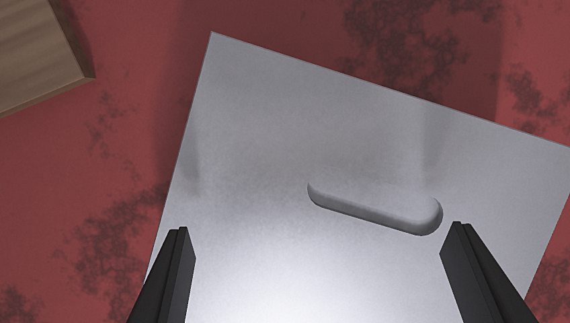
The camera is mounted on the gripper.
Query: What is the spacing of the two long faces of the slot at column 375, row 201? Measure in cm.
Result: around 1.5 cm
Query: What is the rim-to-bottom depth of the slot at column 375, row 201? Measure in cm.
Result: around 0.4 cm
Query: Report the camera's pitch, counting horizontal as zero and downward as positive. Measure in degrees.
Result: around 81 deg
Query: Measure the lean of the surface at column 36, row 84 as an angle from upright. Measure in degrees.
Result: around 90 deg
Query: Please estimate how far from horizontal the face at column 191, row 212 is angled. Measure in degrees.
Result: around 0 deg
